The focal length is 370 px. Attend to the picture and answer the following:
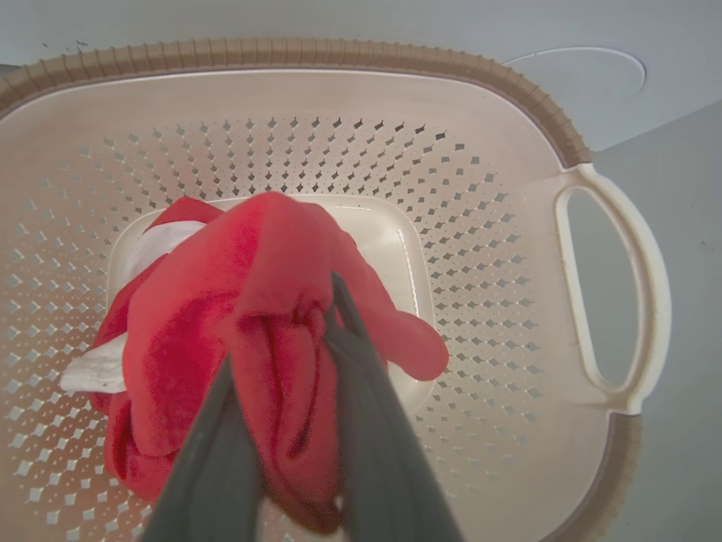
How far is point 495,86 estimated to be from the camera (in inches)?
7.69

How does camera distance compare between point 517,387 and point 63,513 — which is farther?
point 517,387

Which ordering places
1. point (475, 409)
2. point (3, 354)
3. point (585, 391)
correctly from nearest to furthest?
point (3, 354) < point (585, 391) < point (475, 409)

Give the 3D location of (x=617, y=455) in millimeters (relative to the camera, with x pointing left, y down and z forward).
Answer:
(-115, 83, 179)

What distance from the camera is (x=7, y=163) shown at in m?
0.142

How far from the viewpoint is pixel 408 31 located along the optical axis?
8.20 inches

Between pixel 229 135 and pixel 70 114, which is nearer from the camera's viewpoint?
pixel 70 114

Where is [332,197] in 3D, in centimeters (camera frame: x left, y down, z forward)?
(2.4, -5.9, 29.6)

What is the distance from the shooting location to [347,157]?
0.251m

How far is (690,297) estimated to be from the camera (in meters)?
0.396

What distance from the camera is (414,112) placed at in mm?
213

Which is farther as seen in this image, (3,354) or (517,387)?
(517,387)

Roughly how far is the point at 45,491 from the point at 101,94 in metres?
0.190

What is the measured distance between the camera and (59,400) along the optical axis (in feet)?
0.581

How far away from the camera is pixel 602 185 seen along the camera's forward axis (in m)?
0.189

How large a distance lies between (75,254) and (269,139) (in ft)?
0.451

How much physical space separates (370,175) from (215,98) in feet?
0.413

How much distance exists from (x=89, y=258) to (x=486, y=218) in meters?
0.259

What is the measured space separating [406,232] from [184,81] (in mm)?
208

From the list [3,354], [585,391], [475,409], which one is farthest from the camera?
[475,409]

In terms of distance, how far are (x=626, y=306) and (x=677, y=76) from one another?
0.214m

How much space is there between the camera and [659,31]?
0.658 ft

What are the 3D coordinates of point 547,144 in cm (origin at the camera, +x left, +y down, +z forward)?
(-9.6, -6.6, 20.2)
